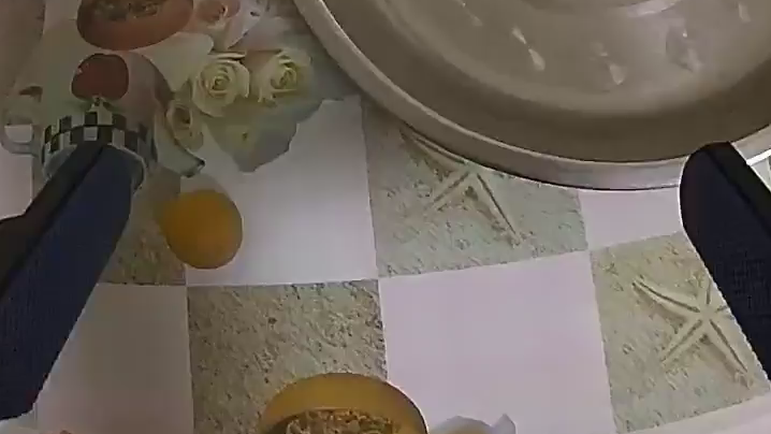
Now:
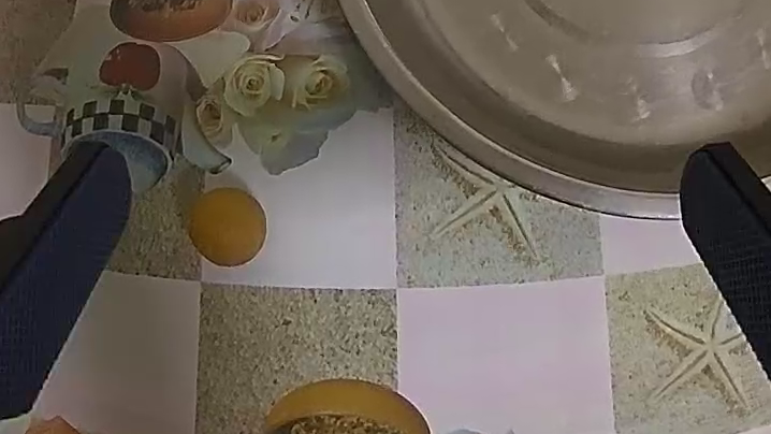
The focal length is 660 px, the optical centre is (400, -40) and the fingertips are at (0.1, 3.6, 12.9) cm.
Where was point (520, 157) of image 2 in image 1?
[489, 138]
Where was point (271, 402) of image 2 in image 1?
[264, 401]
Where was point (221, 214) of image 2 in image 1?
[198, 217]
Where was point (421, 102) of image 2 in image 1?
[381, 90]
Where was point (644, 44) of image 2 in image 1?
[613, 7]
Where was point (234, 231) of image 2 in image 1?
[212, 233]
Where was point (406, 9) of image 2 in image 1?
out of view
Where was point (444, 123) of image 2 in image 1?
[406, 109]
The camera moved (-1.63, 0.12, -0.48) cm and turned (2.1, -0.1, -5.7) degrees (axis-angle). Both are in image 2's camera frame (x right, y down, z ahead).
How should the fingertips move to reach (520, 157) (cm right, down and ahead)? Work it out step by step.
In image 1: (489, 138)
Lens distortion: too large to triangulate
Depth ~ 17.9 cm
Right of the camera ~ 3.4 cm
Down from the camera ~ 5.6 cm
Offset = (right, down, depth) - fingertips = (3.4, 5.6, 17.9) - (0.1, 3.6, 12.9) = (3.3, 2.0, 5.0) cm
Would the fingertips close on that exact spot? no
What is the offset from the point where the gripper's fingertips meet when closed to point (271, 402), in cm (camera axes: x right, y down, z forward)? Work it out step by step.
In image 1: (264, 401)
Lens distortion: too large to triangulate
Depth ~ 17.4 cm
Right of the camera ~ -4.2 cm
Down from the camera ~ 14.2 cm
Offset = (right, down, depth) - fingertips = (-4.2, 14.2, 17.4) - (0.1, 3.6, 12.9) = (-4.3, 10.6, 4.5) cm
Would the fingertips close on that exact spot? no
